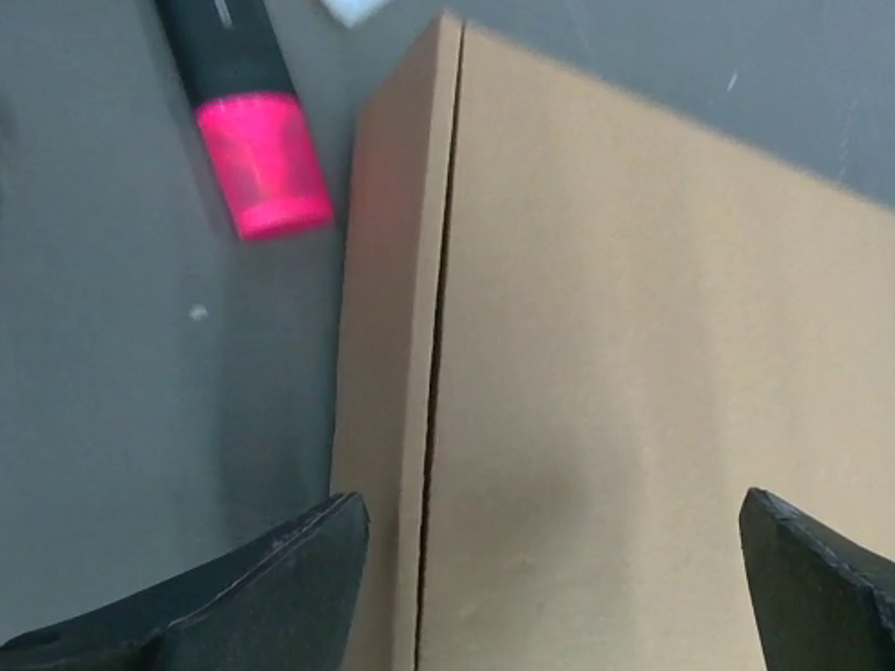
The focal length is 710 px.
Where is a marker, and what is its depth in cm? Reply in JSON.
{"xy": [216, 22], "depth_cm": 17.7}
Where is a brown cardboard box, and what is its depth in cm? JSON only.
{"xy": [618, 318], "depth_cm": 18.2}
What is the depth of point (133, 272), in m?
0.179
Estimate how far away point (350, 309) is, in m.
0.191
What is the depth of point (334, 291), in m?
0.206
